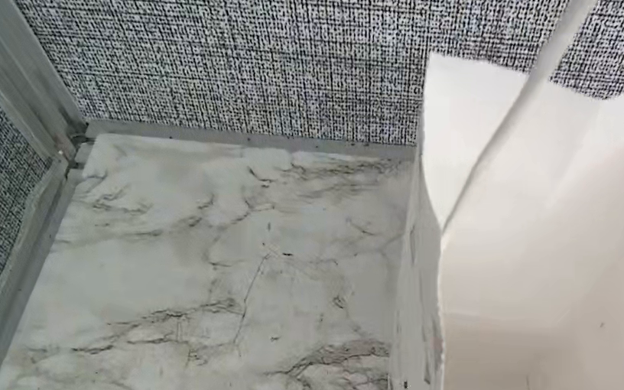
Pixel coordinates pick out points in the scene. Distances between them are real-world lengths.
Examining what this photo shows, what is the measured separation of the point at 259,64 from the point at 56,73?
19.2cm

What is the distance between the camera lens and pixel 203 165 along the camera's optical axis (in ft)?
1.695

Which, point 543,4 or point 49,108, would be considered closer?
point 543,4

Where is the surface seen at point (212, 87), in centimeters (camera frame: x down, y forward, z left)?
(-8.9, 53.7, 8.7)

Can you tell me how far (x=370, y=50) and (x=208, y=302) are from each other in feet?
0.808

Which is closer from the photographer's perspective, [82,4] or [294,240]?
[294,240]

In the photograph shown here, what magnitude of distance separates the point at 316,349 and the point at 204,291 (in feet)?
0.348

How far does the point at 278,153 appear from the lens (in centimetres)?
51.7

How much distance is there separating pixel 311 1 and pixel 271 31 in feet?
0.152

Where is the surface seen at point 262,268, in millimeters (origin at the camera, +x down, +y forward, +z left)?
(60, 445, 38)

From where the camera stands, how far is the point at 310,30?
0.477 metres

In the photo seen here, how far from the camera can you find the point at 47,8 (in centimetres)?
51.2

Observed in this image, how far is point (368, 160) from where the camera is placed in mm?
501

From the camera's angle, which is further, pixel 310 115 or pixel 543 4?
pixel 310 115

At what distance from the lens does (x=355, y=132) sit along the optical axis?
21.16 inches

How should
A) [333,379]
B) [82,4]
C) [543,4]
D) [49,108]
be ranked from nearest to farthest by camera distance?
[333,379] → [543,4] → [82,4] → [49,108]

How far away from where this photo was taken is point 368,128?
0.532 m

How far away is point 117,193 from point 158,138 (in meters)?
0.068

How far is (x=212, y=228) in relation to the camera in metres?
0.474

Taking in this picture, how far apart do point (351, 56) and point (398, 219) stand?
0.140m

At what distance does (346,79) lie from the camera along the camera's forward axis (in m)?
0.503

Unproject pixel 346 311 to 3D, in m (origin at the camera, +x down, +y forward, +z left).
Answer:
(0.090, 0.412, -0.030)

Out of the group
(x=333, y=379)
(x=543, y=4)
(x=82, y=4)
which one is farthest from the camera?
(x=82, y=4)
